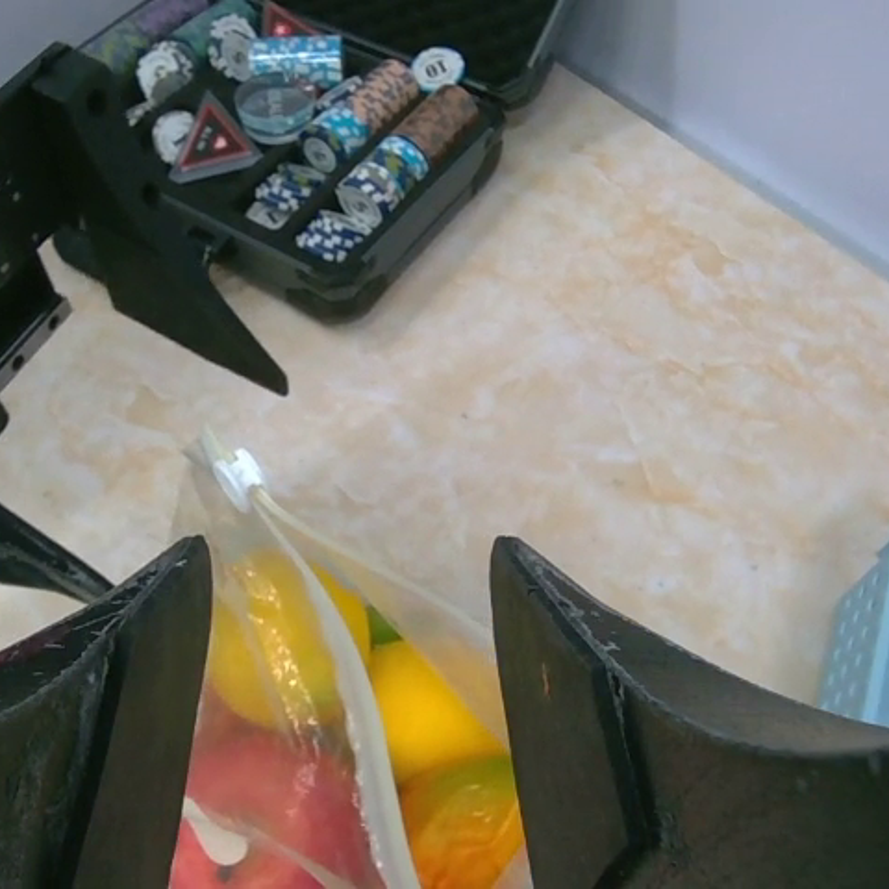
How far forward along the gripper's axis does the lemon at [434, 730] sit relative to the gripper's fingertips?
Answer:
3.7 cm
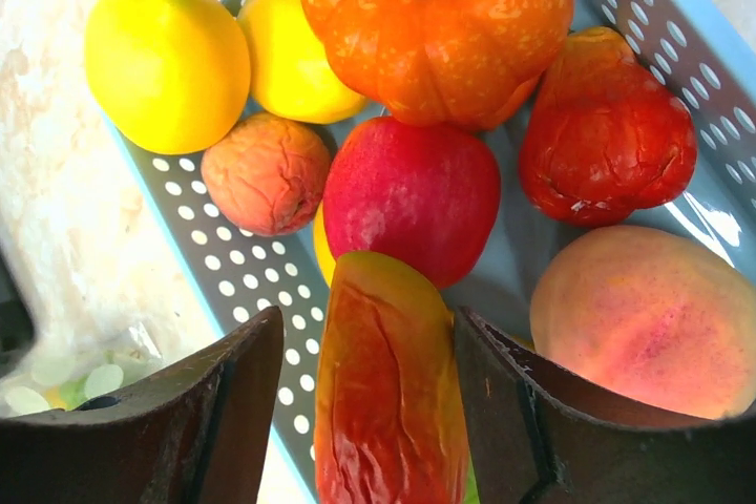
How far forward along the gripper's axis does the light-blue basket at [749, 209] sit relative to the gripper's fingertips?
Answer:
4.1 cm
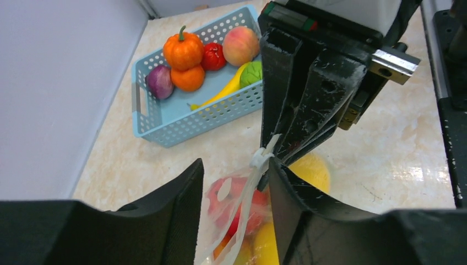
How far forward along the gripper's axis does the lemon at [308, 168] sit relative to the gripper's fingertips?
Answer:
6.9 cm
